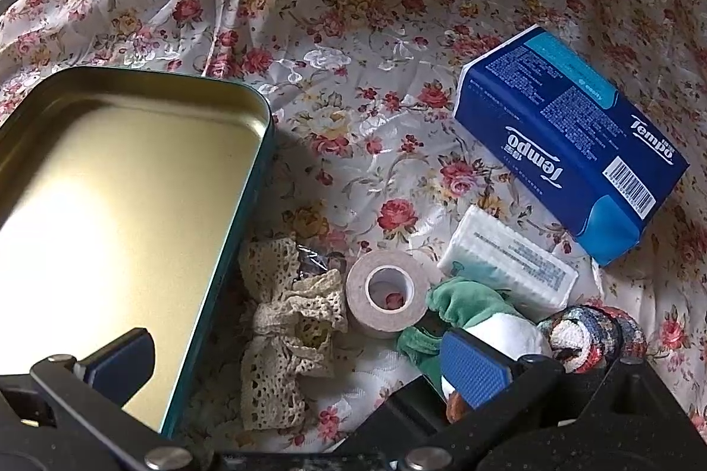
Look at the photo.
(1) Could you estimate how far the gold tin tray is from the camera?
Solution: ~10.6 inches.
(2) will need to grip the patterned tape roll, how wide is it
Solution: ~1.7 inches.
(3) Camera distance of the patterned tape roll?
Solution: ~9.6 inches.
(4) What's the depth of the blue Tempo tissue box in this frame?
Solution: ~9.1 inches.
